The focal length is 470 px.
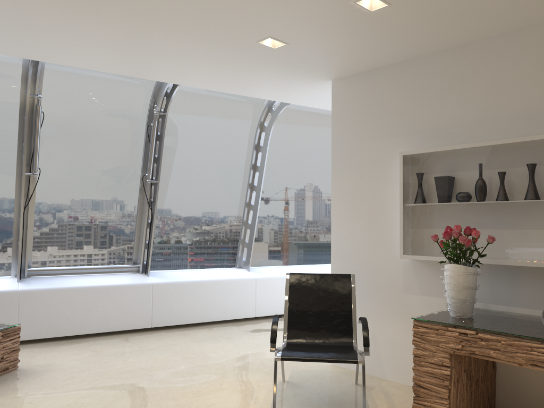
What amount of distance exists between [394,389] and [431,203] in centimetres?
162

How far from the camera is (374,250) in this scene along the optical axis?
443 centimetres

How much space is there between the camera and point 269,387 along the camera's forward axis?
405 cm

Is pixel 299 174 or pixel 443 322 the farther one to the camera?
pixel 299 174

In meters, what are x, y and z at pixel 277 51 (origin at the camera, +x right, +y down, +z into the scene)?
(0.05, -1.33, 4.11)

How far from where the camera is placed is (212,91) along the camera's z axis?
6.20 metres

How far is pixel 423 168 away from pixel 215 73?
2.22 metres

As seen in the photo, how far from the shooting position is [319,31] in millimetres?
3676

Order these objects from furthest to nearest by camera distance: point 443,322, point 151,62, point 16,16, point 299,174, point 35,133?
point 299,174
point 35,133
point 151,62
point 16,16
point 443,322

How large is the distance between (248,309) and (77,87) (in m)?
3.74

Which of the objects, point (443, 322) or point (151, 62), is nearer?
point (443, 322)

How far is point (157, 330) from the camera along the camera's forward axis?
6196 mm

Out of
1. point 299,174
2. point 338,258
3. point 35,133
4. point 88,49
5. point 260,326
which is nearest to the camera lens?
point 88,49

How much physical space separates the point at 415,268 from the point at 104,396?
2804 millimetres

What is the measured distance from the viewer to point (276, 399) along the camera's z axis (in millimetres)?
3767

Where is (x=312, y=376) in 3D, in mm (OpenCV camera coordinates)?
(376, 1593, 4354)

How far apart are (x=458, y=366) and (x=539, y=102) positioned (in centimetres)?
200

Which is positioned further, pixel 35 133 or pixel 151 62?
pixel 35 133

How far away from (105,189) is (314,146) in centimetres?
325

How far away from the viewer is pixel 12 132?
5.42 m

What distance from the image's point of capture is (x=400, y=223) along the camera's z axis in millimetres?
4060

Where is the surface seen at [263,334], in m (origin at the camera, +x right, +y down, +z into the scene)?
(-0.11, 1.67, 6.01)

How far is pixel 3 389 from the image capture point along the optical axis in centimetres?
392
